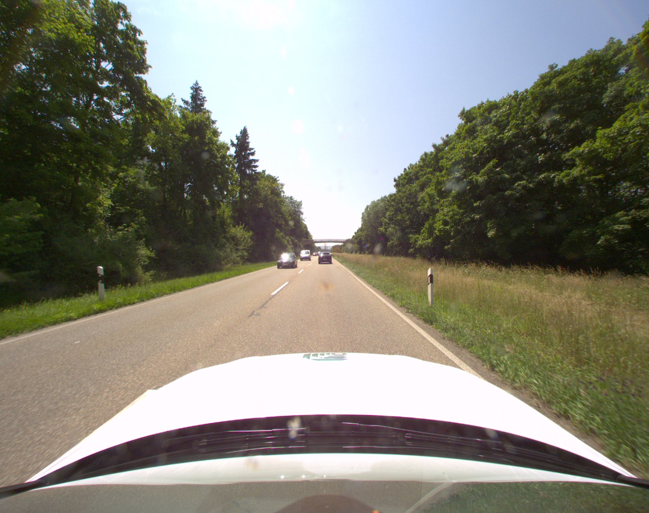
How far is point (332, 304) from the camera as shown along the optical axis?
7988mm

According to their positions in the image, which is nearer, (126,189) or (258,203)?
(126,189)

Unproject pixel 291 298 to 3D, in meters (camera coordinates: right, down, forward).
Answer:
(-1.13, 1.38, 9.12)

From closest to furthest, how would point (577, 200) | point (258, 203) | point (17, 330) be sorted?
point (17, 330)
point (577, 200)
point (258, 203)

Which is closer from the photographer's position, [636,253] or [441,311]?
[441,311]

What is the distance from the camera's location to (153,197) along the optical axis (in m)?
21.3

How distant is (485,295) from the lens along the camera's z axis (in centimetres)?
840

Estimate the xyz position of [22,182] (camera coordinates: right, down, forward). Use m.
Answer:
(-13.14, -3.16, 11.53)

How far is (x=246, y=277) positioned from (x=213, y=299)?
333 inches

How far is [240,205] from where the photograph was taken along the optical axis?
45.6 meters

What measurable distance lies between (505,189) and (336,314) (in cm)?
1692

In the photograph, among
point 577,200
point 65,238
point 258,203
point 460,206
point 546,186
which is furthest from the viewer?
point 258,203

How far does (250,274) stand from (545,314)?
1709 cm

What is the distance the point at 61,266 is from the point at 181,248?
1040 cm

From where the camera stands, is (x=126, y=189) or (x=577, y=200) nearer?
(x=577, y=200)

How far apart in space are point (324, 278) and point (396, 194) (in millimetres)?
33118

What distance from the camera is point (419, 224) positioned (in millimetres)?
45471

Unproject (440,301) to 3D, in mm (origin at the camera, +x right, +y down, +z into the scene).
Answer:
(3513, 1330, 8293)

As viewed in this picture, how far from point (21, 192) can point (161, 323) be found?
512 inches

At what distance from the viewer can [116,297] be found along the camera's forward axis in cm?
784

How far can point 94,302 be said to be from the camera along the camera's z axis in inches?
279

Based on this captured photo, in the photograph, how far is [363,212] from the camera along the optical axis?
65.2 m

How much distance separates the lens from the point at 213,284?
44.3ft
